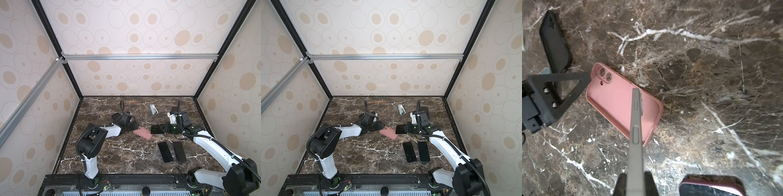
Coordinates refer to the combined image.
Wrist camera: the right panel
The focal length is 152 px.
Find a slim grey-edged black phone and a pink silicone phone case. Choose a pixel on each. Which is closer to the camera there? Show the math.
Slim grey-edged black phone: pixel (636, 133), depth ≈ 10.6 cm
Pink silicone phone case: pixel (616, 100), depth ≈ 25.8 cm
Comparison: 10.6 < 25.8
Closer: slim grey-edged black phone
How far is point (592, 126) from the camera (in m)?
0.293
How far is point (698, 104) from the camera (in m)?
0.185
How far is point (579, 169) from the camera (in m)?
0.317
